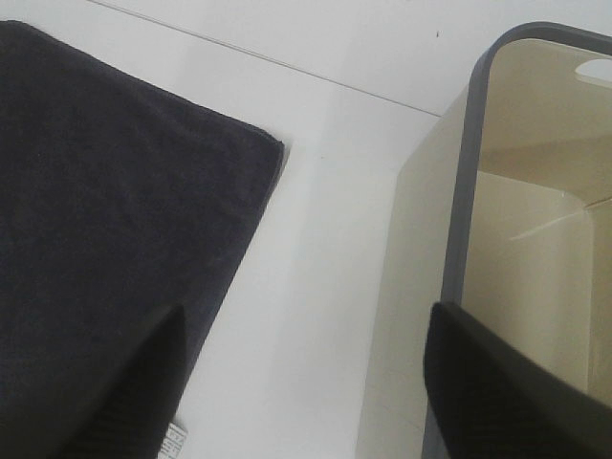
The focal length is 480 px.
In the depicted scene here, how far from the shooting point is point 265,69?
0.503 meters

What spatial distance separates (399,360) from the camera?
386 mm

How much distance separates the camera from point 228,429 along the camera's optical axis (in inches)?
16.62

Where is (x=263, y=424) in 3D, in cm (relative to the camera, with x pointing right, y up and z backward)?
(-3.8, -18.7, -42.8)

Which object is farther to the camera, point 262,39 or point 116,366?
point 262,39

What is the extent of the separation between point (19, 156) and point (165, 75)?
15.5 cm

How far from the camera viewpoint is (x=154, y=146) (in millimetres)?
465

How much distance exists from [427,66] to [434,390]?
47.8 cm

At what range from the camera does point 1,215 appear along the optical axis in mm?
431

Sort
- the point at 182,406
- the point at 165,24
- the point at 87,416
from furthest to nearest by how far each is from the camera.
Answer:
the point at 165,24
the point at 182,406
the point at 87,416

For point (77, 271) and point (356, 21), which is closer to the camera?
point (77, 271)

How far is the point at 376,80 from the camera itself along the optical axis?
0.520 m

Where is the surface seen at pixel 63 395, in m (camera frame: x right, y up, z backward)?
(-0.038, -0.029, -0.076)

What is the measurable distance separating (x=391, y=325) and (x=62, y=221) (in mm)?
313

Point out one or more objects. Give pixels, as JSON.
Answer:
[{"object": "beige basket", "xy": [464, 220]}]

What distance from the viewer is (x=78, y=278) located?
0.429 m

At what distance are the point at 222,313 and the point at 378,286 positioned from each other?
0.152 metres

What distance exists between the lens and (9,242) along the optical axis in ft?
1.401
